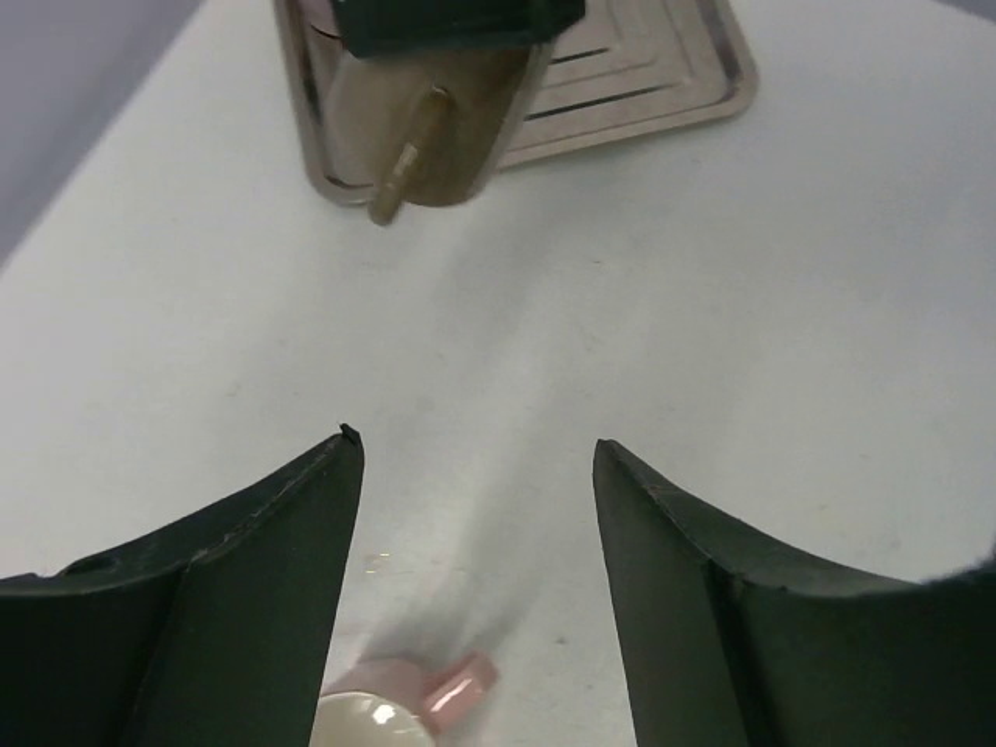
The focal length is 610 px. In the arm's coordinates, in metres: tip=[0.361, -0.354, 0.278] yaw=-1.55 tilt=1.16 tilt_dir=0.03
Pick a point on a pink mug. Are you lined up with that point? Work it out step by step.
Pink mug: at (389, 704)
Spot straight below the gripper: (502, 513)
Offset right in the picture ~ -0.047 m
Offset up in the picture ~ -0.090 m
Picture right, in the arm's axes = (cos(yaw), sin(yaw)) = (cos(-1.55), sin(-1.55)) = (0.021, -1.000)
Picture up, in the arm's axes = (-sin(yaw), cos(yaw)) = (1.000, 0.021)
Move = offset right * picture right + offset up * picture up = -0.047 * (0.021, -1.000) + (-0.090) * (1.000, 0.021) = (-0.091, 0.045) m
Target = tip + move = (0.361, -0.354) + (-0.091, 0.045) = (0.270, -0.309) m
Distance to move = sqrt((-0.091)**2 + 0.045**2) = 0.102 m
Lined up (within 0.02 m)? 0.102 >= 0.02, so no
